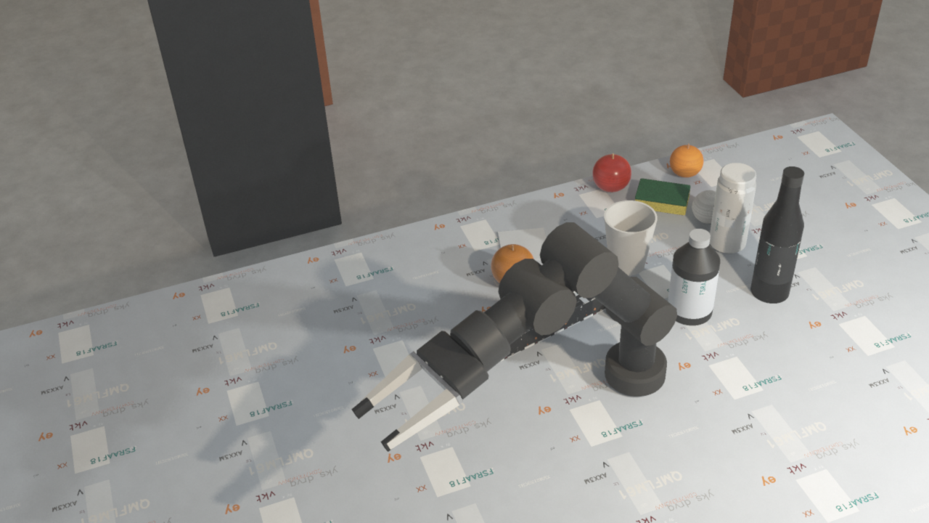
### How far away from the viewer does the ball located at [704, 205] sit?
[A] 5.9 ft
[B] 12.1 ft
[A]

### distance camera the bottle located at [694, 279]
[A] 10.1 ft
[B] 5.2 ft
[B]

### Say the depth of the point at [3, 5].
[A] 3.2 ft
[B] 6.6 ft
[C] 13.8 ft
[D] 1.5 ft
[C]

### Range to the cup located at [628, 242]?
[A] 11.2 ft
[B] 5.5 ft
[B]

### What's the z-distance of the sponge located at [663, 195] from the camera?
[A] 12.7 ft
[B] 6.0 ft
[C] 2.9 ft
[B]

